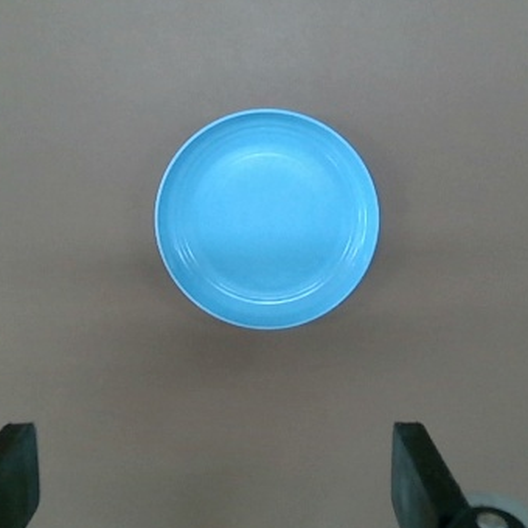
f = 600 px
Is the arm lined up on the blue plate at 266,218, give or take 1 cm? Reply YES or NO.

NO

Along the line the hand is pointing, how far ahead of the fingertips does the blue plate at 266,218 lie? Use cm.

38.7 cm

